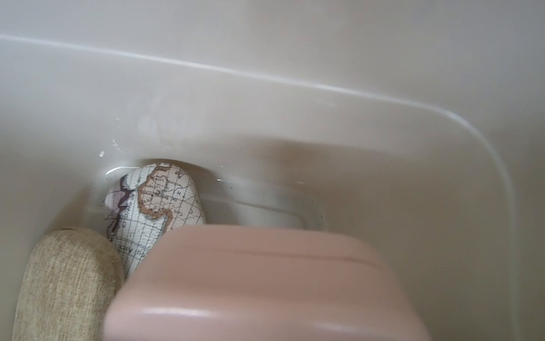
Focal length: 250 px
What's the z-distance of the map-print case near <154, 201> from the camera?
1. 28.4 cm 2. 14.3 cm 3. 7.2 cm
2. 14.3 cm
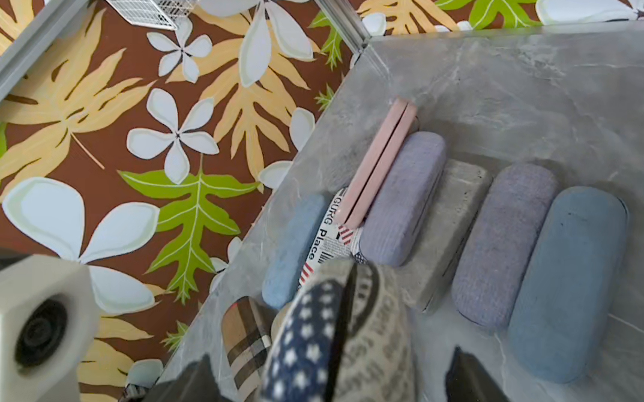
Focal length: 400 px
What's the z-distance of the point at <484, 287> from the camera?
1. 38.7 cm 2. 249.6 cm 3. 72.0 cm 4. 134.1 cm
1. 38.7 cm
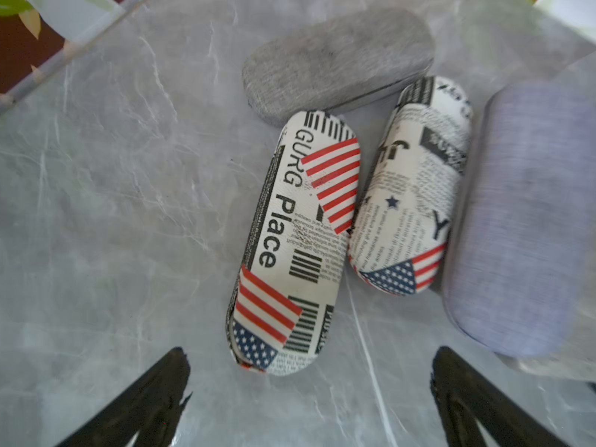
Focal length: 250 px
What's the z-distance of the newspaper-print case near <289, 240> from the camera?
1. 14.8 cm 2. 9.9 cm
1. 14.8 cm
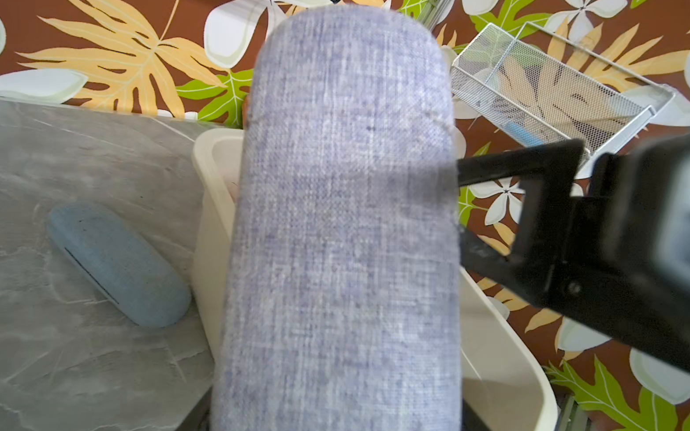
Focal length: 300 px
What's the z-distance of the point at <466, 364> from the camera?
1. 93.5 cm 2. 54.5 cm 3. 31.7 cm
3. 31.7 cm
